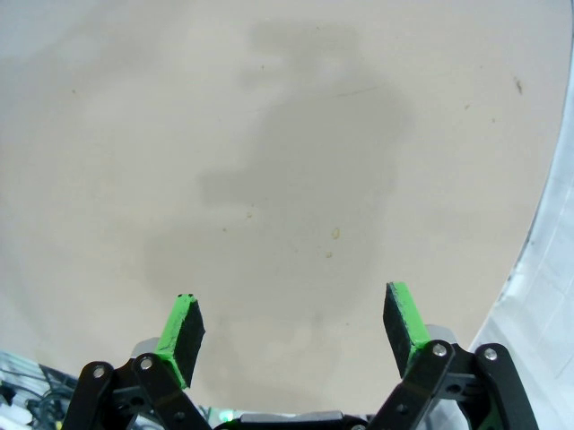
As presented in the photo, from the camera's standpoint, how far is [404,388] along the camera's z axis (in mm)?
77

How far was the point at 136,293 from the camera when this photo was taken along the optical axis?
30.6 cm

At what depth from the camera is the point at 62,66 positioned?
0.21m

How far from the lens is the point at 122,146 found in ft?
0.81

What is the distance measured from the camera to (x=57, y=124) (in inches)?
9.11

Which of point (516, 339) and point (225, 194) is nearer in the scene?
point (225, 194)

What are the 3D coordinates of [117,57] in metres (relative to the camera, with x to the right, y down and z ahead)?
(-0.138, -0.132, 0.214)

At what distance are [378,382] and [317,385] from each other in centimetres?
8.2

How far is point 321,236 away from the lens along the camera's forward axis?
0.29m

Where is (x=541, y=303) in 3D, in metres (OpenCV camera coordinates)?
(0.982, 0.318, 0.956)

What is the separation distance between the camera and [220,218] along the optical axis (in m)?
0.28

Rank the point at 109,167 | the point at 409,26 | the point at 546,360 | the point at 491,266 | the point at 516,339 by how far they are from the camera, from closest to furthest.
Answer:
the point at 409,26
the point at 109,167
the point at 491,266
the point at 546,360
the point at 516,339

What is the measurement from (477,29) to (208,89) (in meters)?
0.24

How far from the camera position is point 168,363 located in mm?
97

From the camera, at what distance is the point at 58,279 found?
29.6cm

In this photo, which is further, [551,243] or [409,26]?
[551,243]

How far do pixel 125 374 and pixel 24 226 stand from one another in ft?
0.96

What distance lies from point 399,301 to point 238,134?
18.4cm

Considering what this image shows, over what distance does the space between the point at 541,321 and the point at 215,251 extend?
1.29 meters

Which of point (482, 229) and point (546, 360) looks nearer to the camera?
point (482, 229)

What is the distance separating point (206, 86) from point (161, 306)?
0.725 ft

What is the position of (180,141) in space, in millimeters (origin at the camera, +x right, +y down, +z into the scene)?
(-86, -65, 247)

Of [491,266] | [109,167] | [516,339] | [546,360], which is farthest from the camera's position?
[516,339]
